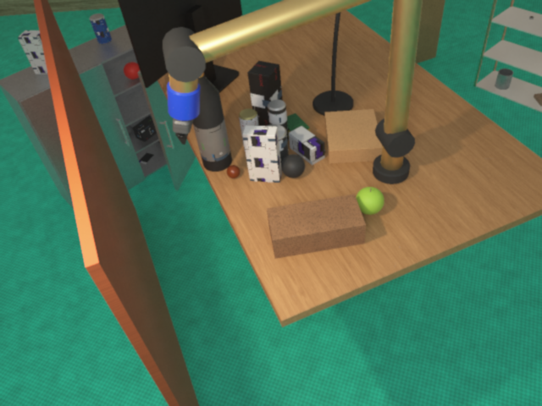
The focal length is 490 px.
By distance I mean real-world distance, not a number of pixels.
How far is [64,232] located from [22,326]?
1.745 ft

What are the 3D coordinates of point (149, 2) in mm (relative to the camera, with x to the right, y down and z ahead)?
(-351, -578, 1416)

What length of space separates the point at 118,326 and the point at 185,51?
1475 mm

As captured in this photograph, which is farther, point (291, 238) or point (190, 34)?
point (291, 238)

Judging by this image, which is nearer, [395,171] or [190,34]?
[190,34]

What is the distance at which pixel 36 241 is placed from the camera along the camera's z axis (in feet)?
7.999

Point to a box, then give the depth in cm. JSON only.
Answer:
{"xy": [316, 226], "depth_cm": 115.7}

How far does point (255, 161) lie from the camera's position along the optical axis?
133.4cm

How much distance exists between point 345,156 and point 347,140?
0.048m

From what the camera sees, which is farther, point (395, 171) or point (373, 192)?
point (395, 171)

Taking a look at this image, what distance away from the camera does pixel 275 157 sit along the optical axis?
4.295 ft

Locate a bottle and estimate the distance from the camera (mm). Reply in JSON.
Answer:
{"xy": [212, 128], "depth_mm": 1323}

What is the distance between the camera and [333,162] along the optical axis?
4.624 feet

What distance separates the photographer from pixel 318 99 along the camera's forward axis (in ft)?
5.277

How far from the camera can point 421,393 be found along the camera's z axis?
175.1 cm

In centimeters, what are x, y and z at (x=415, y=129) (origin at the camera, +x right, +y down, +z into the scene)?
(43.7, -22.1, 148.4)

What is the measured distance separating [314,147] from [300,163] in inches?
2.88

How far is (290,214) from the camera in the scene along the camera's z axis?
1191 mm

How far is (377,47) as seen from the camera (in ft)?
6.026
